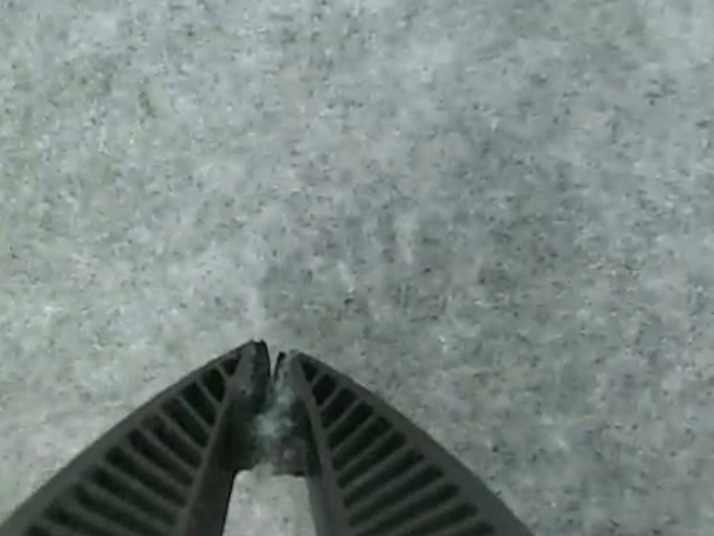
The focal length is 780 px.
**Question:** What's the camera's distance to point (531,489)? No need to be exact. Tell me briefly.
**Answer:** 155 millimeters or so.

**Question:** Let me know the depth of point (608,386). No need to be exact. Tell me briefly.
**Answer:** Around 157 millimeters.

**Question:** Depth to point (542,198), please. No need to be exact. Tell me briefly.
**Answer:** I'd estimate 164 millimeters.

